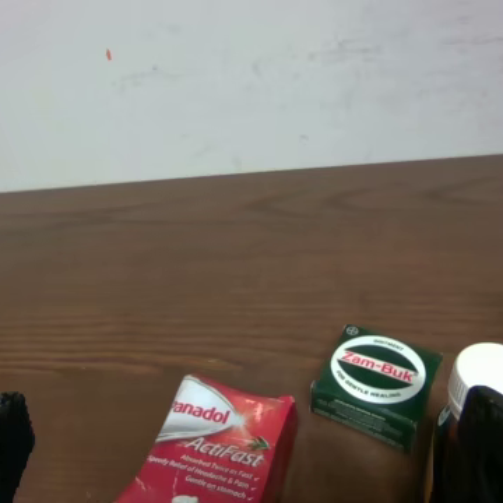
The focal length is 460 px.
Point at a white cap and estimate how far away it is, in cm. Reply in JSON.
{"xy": [492, 365], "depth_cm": 16.5}
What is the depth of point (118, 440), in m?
0.283
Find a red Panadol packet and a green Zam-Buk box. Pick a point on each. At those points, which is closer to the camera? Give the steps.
Red Panadol packet: at (222, 447), depth ≈ 23.2 cm
Green Zam-Buk box: at (372, 386), depth ≈ 26.7 cm
Depths: 23.2 < 26.7
Answer: red Panadol packet
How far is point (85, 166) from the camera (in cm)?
64.4
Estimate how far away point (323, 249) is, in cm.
44.0
